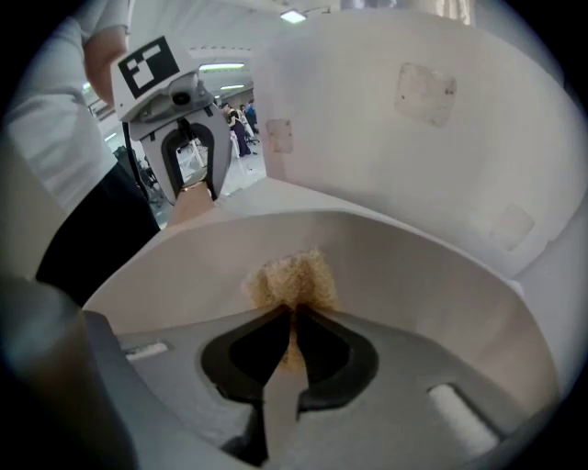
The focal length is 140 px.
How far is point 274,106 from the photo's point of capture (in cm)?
17.4

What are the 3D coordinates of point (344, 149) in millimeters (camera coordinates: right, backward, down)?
(67, -164, -114)

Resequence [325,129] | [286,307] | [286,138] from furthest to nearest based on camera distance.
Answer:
[286,138], [325,129], [286,307]

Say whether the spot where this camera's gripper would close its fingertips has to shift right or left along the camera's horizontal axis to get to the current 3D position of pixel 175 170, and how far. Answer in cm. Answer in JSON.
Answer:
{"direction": "left", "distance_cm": 13.6}

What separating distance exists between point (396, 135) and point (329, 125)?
0.278 ft

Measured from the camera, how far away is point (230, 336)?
0.06 meters

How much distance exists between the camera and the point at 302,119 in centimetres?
16.7

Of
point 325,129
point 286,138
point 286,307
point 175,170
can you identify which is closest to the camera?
point 286,307

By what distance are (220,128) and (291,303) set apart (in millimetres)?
197

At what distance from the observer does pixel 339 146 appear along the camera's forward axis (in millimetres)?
166

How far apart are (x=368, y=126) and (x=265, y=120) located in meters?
0.17

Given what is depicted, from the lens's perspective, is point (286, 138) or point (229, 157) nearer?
point (229, 157)

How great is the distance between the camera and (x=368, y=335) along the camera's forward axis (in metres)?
0.06

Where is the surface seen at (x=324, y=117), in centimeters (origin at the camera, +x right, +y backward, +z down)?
(3.9, -15.0, -15.3)

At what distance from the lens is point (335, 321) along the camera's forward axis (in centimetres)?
7.4

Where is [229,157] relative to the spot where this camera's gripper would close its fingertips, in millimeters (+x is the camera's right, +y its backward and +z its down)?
(-72, -38, -144)

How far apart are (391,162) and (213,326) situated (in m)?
0.23

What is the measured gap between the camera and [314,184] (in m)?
0.23

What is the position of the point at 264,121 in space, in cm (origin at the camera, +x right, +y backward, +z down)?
(-5.5, -20.3, -19.9)

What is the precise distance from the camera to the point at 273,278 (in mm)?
116

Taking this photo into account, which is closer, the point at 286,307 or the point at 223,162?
the point at 286,307

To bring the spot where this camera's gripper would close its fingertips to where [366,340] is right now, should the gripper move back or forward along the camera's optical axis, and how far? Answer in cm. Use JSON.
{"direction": "back", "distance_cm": 5.4}

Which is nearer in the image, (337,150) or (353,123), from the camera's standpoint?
(353,123)

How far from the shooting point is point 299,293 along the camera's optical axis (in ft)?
0.37

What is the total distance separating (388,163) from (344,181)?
0.07m

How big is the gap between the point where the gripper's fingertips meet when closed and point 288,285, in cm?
1.2
